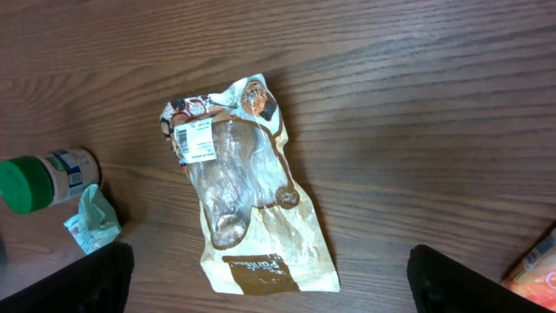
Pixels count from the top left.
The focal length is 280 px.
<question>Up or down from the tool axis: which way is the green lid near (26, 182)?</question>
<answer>down</answer>
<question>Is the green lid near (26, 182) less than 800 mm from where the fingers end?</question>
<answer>yes</answer>
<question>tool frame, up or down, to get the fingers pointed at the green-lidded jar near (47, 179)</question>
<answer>down</answer>
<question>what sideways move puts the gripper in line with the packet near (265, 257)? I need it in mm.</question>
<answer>left: 11 mm</answer>
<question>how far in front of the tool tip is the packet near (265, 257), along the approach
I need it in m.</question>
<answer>0.137 m</answer>
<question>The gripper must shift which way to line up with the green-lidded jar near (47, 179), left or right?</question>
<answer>left</answer>
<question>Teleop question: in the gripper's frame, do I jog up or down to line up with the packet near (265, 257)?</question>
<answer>down</answer>
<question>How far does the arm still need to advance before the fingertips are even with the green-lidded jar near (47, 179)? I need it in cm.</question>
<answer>20.8 cm</answer>
